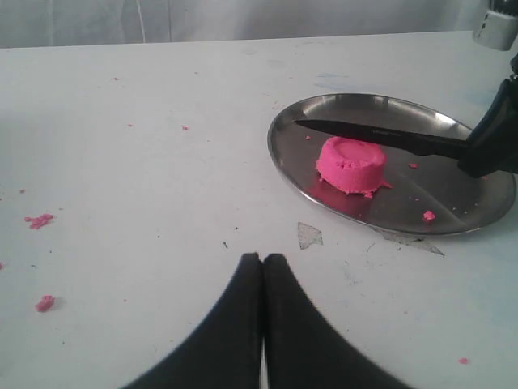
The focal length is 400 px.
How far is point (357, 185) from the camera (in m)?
0.39
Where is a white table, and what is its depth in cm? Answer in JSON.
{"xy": [162, 219], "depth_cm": 34.9}
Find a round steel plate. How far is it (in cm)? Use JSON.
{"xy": [469, 203], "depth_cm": 38.5}
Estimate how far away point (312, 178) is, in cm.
39.8
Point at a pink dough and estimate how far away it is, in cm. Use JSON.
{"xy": [352, 164], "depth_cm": 37.8}
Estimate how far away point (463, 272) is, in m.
0.33
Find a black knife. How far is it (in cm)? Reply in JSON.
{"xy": [364, 132], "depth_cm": 37.8}
